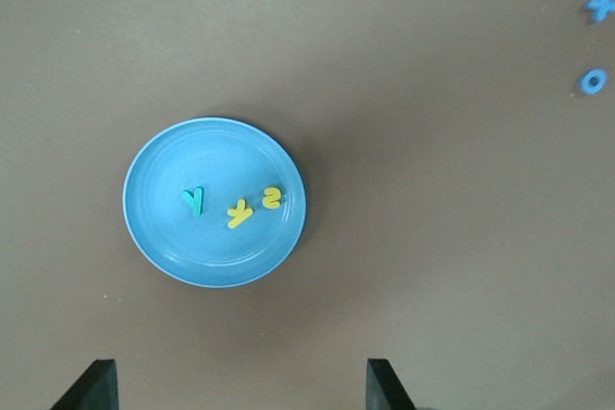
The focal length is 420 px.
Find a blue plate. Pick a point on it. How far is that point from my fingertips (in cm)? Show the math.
Where the fingertips would meet: at (243, 368), depth ≈ 16.4 cm
Blue plate: at (221, 156), depth ≈ 45.7 cm
Forward = object depth - fingertip depth = 45.7 - 16.4 = 29.3 cm
Right of the fingertips ≈ -4.2 cm
Down from the fingertips ≈ -12.0 cm
Distance = sqrt(forward^2 + right^2 + down^2) = sqrt(29.3^2 + (-4.2)^2 + (-12.0)^2) = 31.9 cm
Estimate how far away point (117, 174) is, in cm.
46.6
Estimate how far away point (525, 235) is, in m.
0.513
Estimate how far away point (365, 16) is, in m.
0.419
